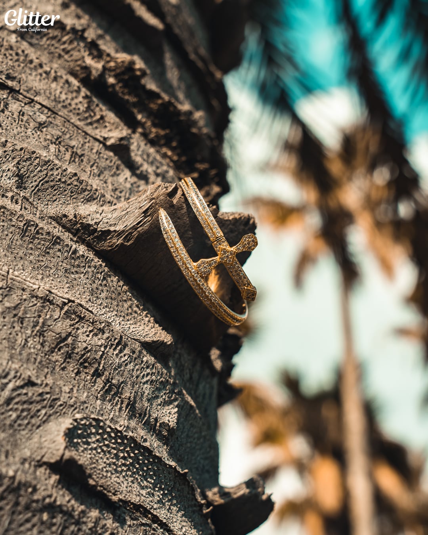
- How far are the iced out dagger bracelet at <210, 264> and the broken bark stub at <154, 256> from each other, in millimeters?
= 29
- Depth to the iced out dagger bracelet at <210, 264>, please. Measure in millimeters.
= 357
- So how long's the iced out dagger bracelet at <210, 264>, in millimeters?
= 65
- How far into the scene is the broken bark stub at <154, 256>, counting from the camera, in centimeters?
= 34.0
